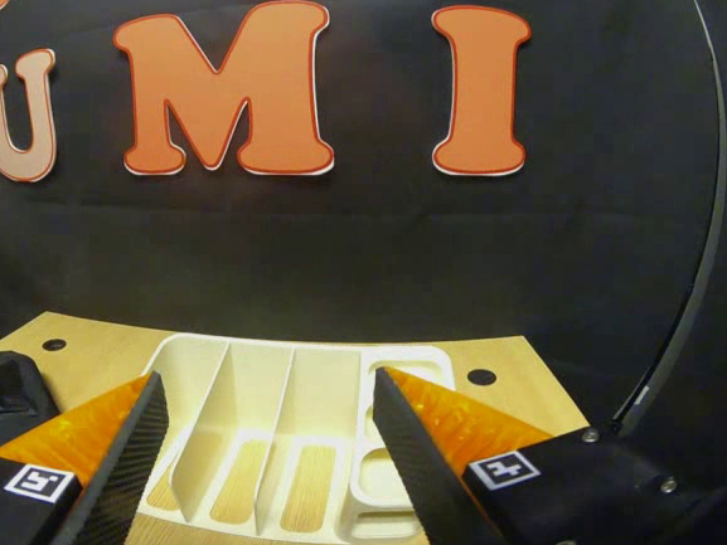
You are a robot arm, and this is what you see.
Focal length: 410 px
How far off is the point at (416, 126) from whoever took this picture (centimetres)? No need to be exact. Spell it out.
fifty-four centimetres
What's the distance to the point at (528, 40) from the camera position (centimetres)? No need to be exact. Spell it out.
forty-seven centimetres
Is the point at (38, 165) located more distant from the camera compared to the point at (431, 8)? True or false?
true
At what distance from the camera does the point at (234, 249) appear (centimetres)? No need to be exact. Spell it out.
sixty-five centimetres
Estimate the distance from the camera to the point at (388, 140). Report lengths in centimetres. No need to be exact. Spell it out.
fifty-five centimetres
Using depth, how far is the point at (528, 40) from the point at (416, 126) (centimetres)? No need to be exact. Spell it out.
twenty-four centimetres
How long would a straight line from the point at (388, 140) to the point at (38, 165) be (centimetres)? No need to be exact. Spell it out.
sixty-seven centimetres
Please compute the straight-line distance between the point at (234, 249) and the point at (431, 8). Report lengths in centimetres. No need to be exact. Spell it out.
fifty-four centimetres
